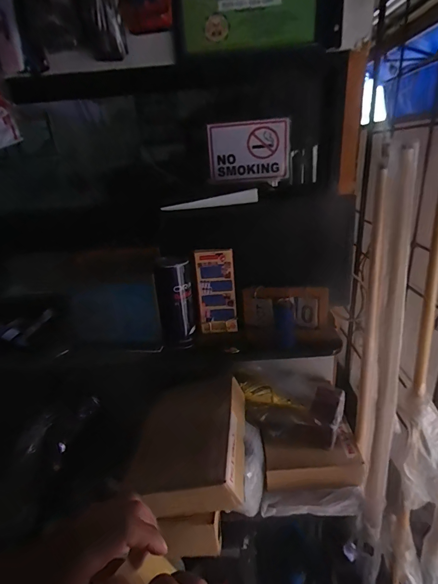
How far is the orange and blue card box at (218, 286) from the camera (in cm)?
79.7
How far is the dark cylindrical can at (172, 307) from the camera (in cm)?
79.0
